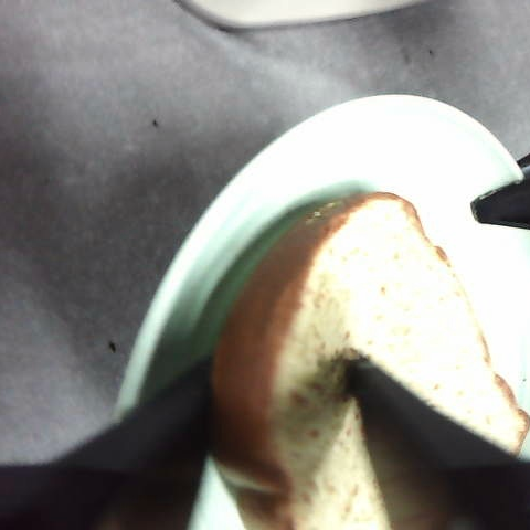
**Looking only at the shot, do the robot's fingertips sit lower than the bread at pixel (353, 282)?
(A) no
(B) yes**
B

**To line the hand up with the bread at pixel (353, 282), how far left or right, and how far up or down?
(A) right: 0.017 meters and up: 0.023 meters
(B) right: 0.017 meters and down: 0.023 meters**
A

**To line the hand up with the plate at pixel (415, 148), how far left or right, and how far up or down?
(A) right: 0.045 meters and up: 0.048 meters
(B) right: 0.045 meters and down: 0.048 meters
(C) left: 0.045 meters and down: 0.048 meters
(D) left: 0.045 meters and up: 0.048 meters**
A

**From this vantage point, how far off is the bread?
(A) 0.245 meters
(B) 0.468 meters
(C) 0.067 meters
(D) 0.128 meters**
D

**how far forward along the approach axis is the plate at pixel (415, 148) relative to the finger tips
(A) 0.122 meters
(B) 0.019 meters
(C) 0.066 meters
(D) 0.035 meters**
C

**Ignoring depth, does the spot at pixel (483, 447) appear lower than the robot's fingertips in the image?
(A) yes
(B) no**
A

